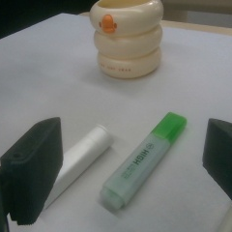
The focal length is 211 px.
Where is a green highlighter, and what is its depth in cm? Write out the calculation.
Position in the image: (143, 158)
Endpoints: (133, 153), (153, 169)
Size in pixels = √((153 − 133)² + (169 − 153)²) = 26 px
Physical size ≈ 2.3 cm
Distance = focal length × physical size ÷ size in pixels = 211 × 2.3 ÷ 26 = 18.7 cm
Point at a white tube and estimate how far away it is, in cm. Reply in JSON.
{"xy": [80, 158], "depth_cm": 19.2}
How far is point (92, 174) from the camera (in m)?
0.201
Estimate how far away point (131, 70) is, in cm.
30.2
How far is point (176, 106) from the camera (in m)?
0.261
